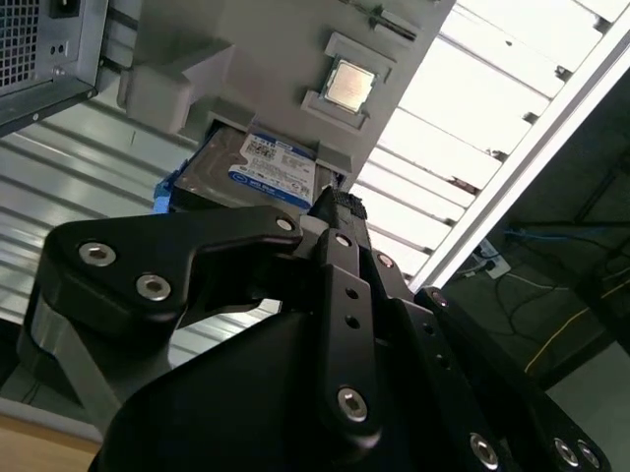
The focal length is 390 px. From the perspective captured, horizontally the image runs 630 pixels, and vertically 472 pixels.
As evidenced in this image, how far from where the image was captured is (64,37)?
0.945ft

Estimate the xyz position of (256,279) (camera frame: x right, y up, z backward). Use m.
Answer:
(-0.016, -0.013, -0.111)

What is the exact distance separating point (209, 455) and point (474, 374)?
0.07 metres

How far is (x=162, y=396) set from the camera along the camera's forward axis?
60 millimetres

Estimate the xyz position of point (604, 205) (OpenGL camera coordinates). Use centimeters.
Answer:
(93.8, 9.0, -124.1)

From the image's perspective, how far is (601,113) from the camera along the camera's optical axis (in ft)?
3.62

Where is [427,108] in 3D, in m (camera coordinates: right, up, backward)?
(0.099, 0.108, -0.338)

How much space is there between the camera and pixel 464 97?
33.3 centimetres

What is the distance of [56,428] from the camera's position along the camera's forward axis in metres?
0.93

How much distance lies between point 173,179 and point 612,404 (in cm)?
188.3

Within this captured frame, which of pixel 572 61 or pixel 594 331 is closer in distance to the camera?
pixel 572 61

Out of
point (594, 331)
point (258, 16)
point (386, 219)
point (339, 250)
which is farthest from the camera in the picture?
point (594, 331)

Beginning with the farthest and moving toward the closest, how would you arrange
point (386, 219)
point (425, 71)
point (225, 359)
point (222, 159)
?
1. point (386, 219)
2. point (425, 71)
3. point (222, 159)
4. point (225, 359)

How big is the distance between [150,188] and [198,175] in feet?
0.61

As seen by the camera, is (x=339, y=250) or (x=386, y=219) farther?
(x=386, y=219)

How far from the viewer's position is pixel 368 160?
0.36 meters

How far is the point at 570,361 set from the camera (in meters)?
1.66

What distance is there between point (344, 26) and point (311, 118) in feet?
0.25

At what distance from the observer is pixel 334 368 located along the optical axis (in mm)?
71

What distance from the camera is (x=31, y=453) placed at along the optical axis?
0.91m

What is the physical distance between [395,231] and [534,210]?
1.07 metres

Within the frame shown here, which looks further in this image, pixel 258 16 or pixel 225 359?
pixel 258 16

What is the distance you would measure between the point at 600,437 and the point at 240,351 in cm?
194.4
